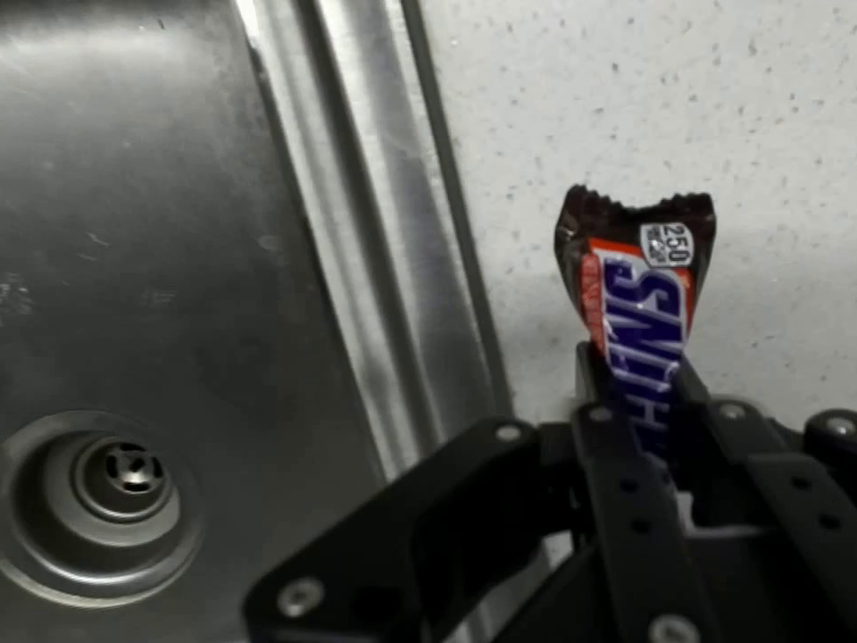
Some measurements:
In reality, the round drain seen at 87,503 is 0.111 m wide.
